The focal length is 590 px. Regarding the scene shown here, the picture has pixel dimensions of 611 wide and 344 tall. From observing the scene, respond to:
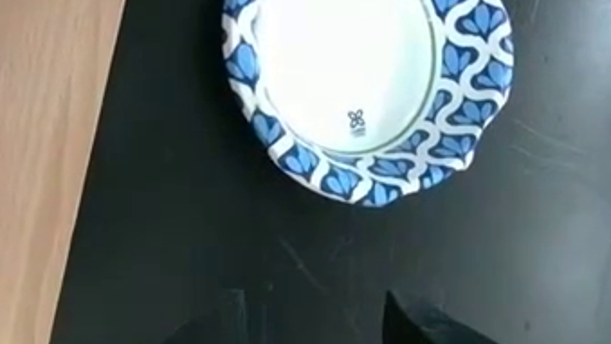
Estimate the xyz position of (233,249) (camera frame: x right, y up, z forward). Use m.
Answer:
(-0.044, -0.047, 0.349)

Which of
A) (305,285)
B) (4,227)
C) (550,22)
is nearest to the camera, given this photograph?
(4,227)

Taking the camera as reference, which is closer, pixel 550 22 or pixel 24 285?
pixel 24 285

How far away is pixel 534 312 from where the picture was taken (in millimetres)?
442

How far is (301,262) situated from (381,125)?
10.2 cm

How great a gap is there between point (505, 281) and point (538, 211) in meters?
0.06

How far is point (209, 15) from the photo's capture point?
34.8 cm

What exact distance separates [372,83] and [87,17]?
0.598ft

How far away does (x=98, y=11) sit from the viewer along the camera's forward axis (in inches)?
10.92

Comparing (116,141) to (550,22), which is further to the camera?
(550,22)

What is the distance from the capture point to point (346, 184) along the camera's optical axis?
332 millimetres

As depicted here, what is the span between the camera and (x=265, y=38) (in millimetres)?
350

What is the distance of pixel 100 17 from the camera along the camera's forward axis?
27.8 cm

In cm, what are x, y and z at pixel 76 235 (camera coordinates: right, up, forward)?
(-12.5, -3.4, 31.4)

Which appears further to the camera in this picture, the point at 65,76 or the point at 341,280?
the point at 341,280

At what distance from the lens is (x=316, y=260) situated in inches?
14.59

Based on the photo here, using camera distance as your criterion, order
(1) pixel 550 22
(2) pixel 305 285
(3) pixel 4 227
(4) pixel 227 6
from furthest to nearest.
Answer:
(1) pixel 550 22, (2) pixel 305 285, (4) pixel 227 6, (3) pixel 4 227

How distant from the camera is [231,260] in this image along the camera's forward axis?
348mm

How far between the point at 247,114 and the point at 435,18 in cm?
15.7

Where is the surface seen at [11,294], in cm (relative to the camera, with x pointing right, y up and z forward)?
(-13.4, -5.5, 25.6)

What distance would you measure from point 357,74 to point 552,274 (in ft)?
0.72

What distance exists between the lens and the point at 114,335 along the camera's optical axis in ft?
1.05

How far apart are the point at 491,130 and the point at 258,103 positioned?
0.19 meters
